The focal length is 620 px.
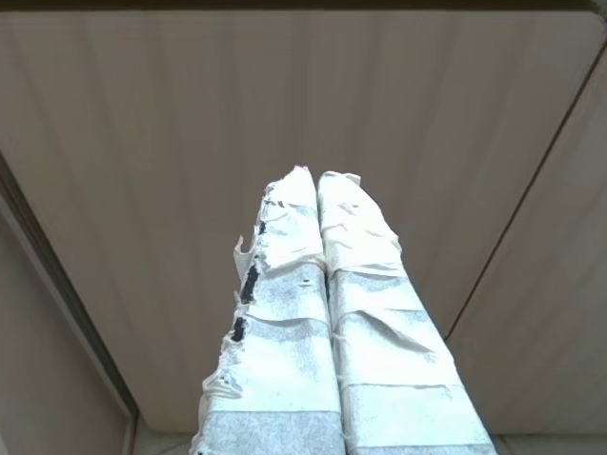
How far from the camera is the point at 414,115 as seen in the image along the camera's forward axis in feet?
1.457

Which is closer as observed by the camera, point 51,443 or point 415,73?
point 415,73

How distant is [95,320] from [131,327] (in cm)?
4.2

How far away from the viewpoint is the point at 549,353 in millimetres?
802

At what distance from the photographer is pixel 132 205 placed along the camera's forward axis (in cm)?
52.3

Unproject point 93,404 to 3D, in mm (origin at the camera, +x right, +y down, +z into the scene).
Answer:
(-303, 255, 877)

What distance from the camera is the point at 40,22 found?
36.9 centimetres

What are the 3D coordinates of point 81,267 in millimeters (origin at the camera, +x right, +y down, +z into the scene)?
(-222, 39, 607)

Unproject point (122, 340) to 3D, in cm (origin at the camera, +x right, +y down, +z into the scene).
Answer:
(-22.3, 13.8, 75.1)

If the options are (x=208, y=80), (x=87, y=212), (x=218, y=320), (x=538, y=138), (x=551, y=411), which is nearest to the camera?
(x=208, y=80)

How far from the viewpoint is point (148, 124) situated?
44.3cm

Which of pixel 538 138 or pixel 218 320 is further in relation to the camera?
pixel 218 320

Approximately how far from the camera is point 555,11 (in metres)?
0.377

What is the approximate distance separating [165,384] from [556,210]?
0.572m

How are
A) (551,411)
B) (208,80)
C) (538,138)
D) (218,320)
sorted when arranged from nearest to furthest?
(208,80), (538,138), (218,320), (551,411)

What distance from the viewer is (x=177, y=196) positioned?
1.688 feet

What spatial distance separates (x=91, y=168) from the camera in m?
0.482

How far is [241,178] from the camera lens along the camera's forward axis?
49.7 centimetres

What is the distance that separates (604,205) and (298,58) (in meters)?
0.304

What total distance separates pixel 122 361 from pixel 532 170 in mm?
558

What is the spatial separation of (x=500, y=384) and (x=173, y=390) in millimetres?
464

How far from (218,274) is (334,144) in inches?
8.59

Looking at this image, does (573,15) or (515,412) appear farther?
(515,412)
